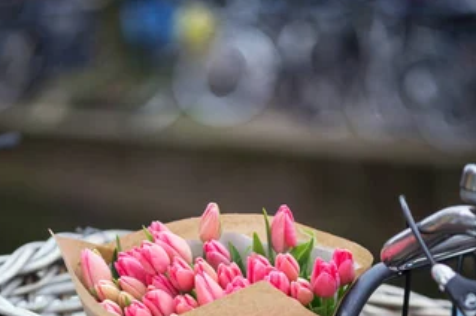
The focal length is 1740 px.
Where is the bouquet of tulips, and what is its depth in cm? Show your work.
Location: (217, 295)
Edges: (76, 289), (339, 298)
Span in the image = √((339 - 76)² + (298 - 289)²) = 263 px
Real span ≈ 24.5 cm
Depth = focal length × real span / span in the image = 1740 × 24.5 / 263 = 162.1 cm
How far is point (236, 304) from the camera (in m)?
1.555
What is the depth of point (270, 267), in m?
1.633
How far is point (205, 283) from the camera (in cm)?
160.8
